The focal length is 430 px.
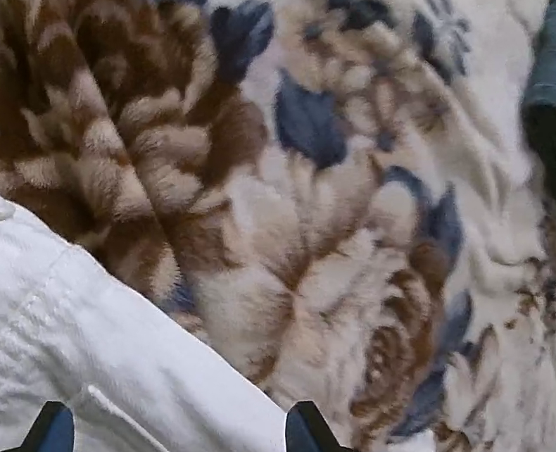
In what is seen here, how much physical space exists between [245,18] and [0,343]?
0.158 metres

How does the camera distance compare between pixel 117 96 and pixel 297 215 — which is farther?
pixel 297 215

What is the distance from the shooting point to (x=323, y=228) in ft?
0.634

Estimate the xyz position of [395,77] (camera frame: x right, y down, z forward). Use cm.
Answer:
(6.5, -7.9, 21.7)

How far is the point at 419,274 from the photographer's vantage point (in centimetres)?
23.3

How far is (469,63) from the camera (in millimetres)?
258

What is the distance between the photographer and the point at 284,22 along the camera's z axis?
0.184 metres

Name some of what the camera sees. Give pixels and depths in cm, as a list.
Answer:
- floral blanket (103, 98): 14.0 cm

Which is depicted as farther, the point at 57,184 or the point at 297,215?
the point at 297,215

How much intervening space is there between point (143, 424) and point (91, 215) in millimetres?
73

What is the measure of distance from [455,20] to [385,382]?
23.4 centimetres

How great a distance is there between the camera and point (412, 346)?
23.1cm

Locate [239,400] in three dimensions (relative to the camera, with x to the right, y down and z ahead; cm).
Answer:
(-1.2, 5.9, 13.7)

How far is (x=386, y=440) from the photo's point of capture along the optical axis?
228mm

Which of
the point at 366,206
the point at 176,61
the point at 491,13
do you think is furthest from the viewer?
the point at 491,13

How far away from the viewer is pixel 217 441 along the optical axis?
12.8 cm

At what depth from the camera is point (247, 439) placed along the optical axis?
133 mm

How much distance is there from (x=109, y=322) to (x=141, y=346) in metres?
0.012
